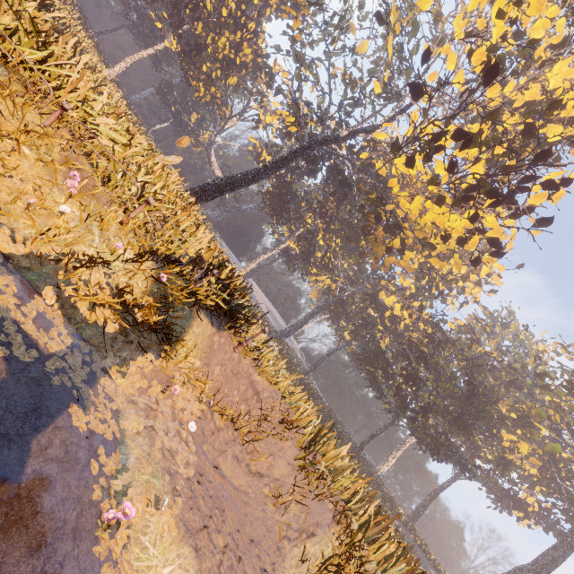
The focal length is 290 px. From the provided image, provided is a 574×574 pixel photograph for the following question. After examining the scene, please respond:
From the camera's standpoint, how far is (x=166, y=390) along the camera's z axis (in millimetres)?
5441

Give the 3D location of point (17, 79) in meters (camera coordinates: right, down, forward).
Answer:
(-4.83, -3.72, 5.14)

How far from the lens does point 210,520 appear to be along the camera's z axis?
421cm

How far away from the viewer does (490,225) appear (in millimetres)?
15148

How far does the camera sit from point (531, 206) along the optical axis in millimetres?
14438

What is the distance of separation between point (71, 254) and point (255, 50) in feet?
147

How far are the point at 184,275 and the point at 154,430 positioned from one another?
11.1 ft

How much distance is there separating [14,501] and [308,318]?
131 feet

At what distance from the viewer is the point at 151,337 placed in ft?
18.0

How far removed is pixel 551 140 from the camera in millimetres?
14742

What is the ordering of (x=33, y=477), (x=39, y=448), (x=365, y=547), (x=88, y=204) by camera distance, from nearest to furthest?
(x=33, y=477), (x=39, y=448), (x=88, y=204), (x=365, y=547)

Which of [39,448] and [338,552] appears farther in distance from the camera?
[338,552]

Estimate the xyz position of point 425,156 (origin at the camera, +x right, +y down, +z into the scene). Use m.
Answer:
(7.20, -6.78, 14.91)

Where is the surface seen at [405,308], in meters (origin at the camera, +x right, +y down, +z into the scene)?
(15.49, 2.86, 37.41)

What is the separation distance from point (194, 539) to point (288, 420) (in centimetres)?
474

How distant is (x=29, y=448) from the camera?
2.65m

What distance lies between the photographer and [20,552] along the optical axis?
2.15m

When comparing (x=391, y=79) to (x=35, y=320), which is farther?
(x=391, y=79)

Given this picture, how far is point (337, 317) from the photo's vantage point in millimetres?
43312

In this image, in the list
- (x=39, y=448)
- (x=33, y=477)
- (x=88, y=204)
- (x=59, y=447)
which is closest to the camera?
(x=33, y=477)

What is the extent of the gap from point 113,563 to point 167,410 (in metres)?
2.40

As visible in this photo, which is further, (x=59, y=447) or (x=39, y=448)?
(x=59, y=447)

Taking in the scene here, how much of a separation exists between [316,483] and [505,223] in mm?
18079
